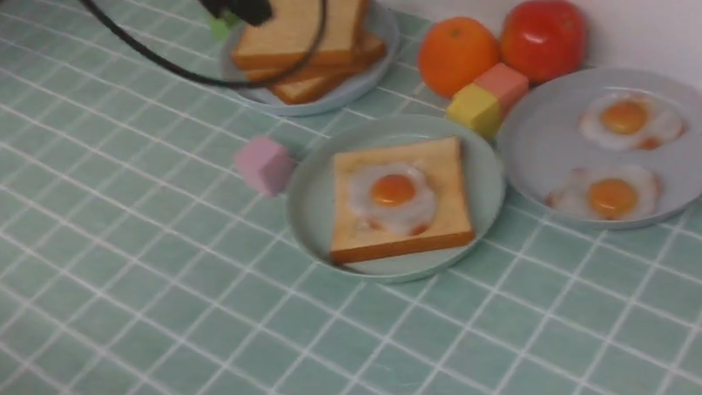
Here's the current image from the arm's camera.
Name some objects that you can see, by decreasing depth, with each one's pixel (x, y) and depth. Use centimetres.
light blue plate: [381, 21], 82.2 cm
bread slice: [371, 48], 76.3 cm
bread slice: [312, 89], 75.1 cm
orange fruit: [455, 51], 71.0 cm
pink cube: [505, 83], 70.3 cm
green plate: [310, 192], 69.0 cm
yellow block: [474, 107], 69.0 cm
fried egg: [617, 121], 68.5 cm
pink cube: [263, 163], 68.3 cm
fried egg: [397, 198], 64.4 cm
fried egg: [624, 192], 63.6 cm
bread slice: [353, 241], 63.3 cm

